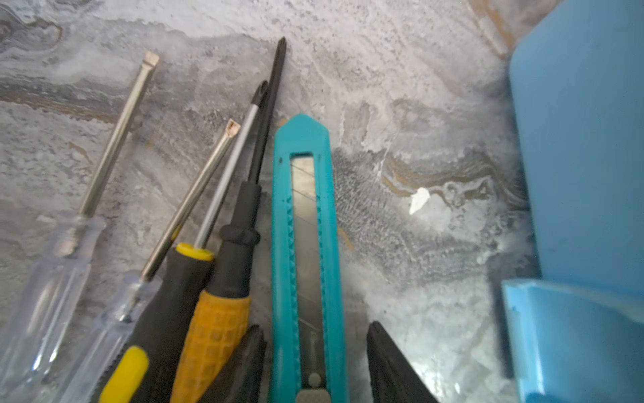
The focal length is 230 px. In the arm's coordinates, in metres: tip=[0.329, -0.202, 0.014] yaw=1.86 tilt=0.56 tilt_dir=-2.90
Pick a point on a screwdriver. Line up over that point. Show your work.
Screwdriver: at (220, 318)
Spot straight below the gripper: (313, 339)
Gap right in the picture ≈ -0.034 m
Gap up in the picture ≈ 0.012 m
Picture right, in the arm's axes = (cos(yaw), sin(yaw)) = (cos(1.86), sin(1.86)) = (-0.285, 0.958)
Picture up, in the arm's axes = (-sin(yaw), cos(yaw)) = (-0.958, -0.285)
Move = gap right × picture right + gap up × picture up = -0.034 × (-0.285, 0.958) + 0.012 × (-0.958, -0.285) = (-0.002, -0.036) m
New position = tip + move = (0.329, -0.202) + (-0.002, -0.036) = (0.327, -0.238) m
Length of the move = √((-0.002)² + (-0.036)²) = 0.036 m
Lined up before the move (within 0.02 m)? 0.036 ≥ 0.02, so no
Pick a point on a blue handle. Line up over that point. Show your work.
Blue handle: at (303, 136)
Spot straight below the gripper: (313, 339)
Gap right in the picture ≈ -0.004 m
Gap up in the picture ≈ 0.078 m
Picture right, in the arm's axes = (cos(yaw), sin(yaw)) = (cos(1.86), sin(1.86)) = (-0.285, 0.958)
Picture up, in the arm's axes = (-sin(yaw), cos(yaw)) = (-0.958, -0.285)
Move = gap right × picture right + gap up × picture up = -0.004 × (-0.285, 0.958) + 0.078 × (-0.958, -0.285) = (-0.074, -0.026) m
New position = tip + move = (0.329, -0.202) + (-0.074, -0.026) = (0.255, -0.228) m
Length of the move = √((-0.074)² + (-0.026)²) = 0.078 m
Lined up before the move (within 0.02 m)? 0.078 ≥ 0.02, so no
